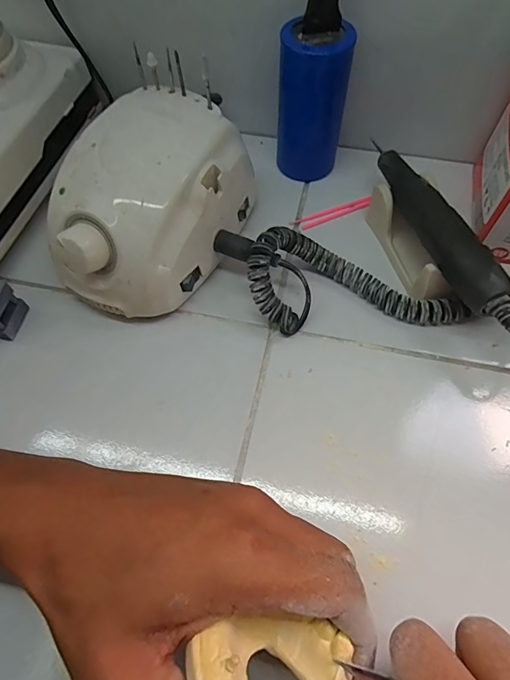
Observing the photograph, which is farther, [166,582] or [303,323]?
[303,323]

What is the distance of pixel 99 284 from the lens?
0.26 metres

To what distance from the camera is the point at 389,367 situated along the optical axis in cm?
27.7

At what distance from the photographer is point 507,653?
0.16 metres

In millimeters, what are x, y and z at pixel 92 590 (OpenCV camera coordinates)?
(-61, 95, 158)

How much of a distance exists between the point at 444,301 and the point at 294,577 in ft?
0.65

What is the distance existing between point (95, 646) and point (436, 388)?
227 millimetres

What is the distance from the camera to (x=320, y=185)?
1.150ft

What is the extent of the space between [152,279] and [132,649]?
186 millimetres

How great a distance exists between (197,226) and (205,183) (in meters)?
0.03

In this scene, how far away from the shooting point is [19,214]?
30.2cm

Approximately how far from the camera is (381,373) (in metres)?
0.28

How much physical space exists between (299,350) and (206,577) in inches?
6.17

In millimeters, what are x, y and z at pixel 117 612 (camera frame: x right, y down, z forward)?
(-50, 99, 152)

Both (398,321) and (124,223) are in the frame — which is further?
(398,321)

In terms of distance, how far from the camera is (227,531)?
0.536 feet

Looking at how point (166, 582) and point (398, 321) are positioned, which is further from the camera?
point (398, 321)

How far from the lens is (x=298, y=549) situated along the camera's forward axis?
0.557 feet

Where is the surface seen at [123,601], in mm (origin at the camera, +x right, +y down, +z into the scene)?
(-48, 96, 153)

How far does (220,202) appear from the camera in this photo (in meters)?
0.28

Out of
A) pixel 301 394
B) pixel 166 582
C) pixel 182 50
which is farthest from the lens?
pixel 182 50

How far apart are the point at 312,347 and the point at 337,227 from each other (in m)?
0.11

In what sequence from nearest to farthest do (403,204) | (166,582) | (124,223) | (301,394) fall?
(166,582), (124,223), (301,394), (403,204)
